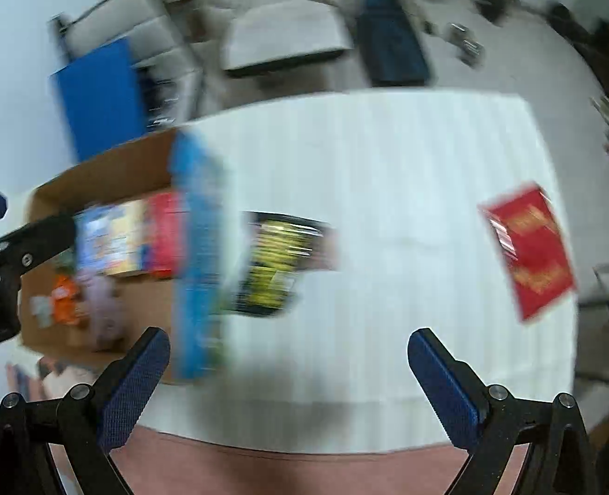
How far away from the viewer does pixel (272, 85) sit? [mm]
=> I'd estimate 1209 millimetres.
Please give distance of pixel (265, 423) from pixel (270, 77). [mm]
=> approx 1406 millimetres
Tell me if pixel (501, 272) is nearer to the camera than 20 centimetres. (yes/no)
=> no
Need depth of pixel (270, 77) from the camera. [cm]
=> Depth: 122.2 centimetres.
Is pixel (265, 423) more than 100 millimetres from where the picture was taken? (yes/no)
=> yes
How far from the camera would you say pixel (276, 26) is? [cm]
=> Approximately 79.4 centimetres.
